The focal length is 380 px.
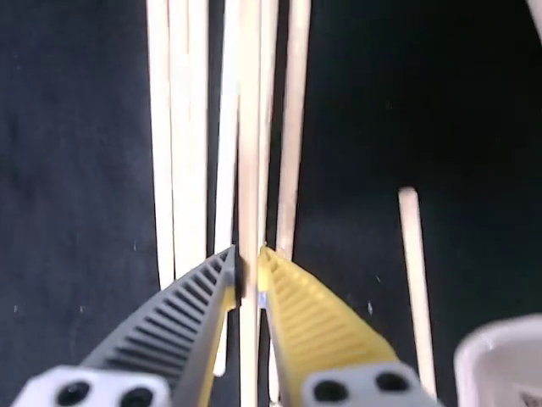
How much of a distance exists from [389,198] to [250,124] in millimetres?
56

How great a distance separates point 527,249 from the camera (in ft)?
0.462

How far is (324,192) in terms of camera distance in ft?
0.443

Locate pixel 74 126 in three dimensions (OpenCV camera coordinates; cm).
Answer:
(-6.2, -2.4, 12.9)

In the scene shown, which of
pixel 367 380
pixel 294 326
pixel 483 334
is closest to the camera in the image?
pixel 367 380

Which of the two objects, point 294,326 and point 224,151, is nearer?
point 294,326

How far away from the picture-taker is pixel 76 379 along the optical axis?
0.233ft

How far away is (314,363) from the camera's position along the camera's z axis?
8.4cm

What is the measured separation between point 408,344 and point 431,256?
42 mm

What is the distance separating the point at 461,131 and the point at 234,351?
0.121 m

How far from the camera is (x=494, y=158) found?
12.8cm

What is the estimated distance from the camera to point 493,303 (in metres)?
0.150

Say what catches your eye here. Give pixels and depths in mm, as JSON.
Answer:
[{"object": "wooden chopstick", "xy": [247, 153], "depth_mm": 123}]

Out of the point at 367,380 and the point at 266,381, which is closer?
the point at 367,380

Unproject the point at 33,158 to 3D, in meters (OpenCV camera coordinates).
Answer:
(-0.079, -0.014, 0.134)

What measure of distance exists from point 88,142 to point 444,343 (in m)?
0.157

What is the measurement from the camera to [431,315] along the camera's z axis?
0.503ft

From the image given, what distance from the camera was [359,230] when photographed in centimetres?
14.0
